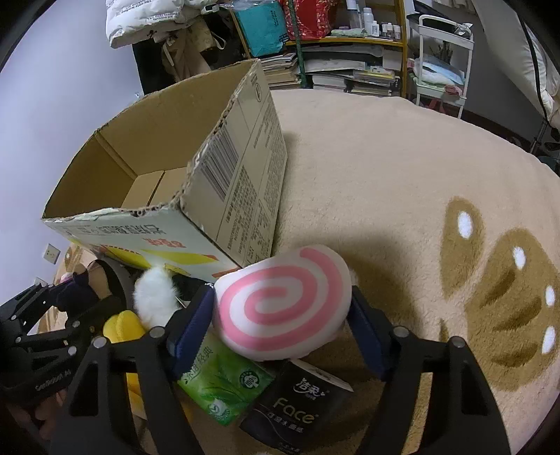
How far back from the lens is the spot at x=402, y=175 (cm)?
About 18.2 cm from the camera.
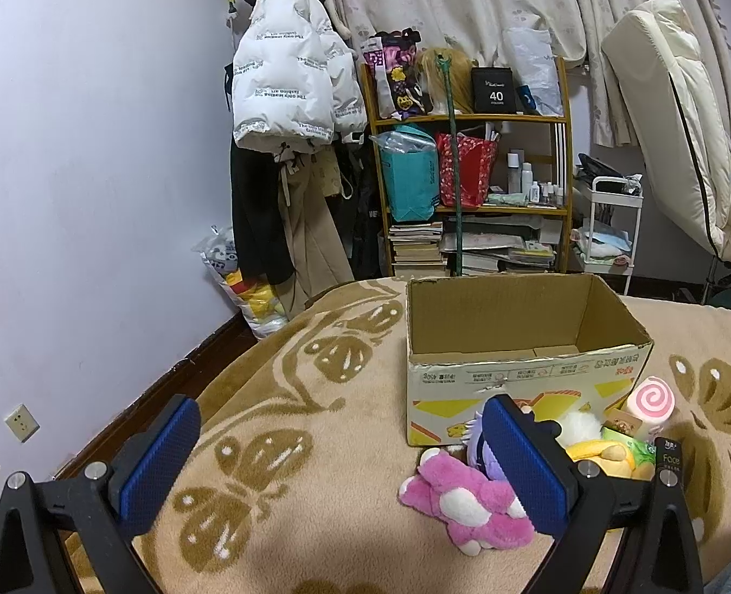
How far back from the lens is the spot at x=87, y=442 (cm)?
About 71.6 cm from the camera.
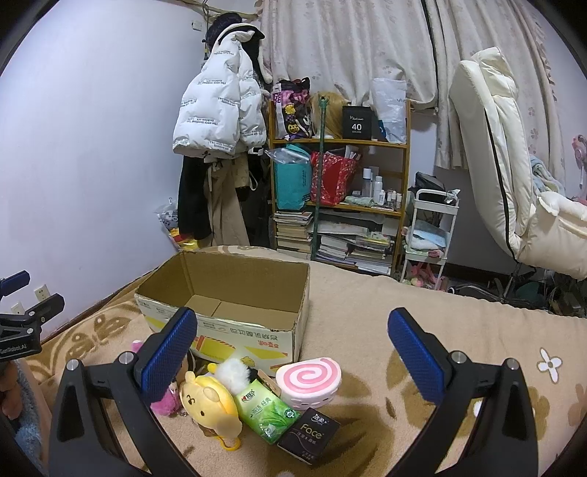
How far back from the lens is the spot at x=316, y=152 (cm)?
About 105.4 cm from the camera.
